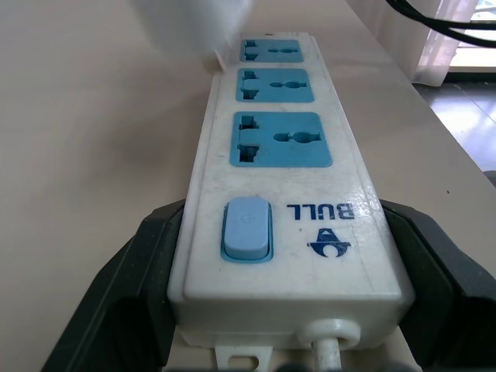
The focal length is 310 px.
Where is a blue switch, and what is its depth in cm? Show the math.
Position in the image: (246, 239)
Endpoints: (223, 229), (270, 229)
Span in pixels = 270 - 223 = 47 px
Actual span: about 1.1 cm
Depth = focal length * actual span / span in pixels = 310 * 1.1 / 47 = 7.3 cm
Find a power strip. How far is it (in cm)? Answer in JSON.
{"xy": [288, 263], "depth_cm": 7.2}
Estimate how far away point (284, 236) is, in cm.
7.7
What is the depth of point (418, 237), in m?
0.071
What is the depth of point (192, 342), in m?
0.085
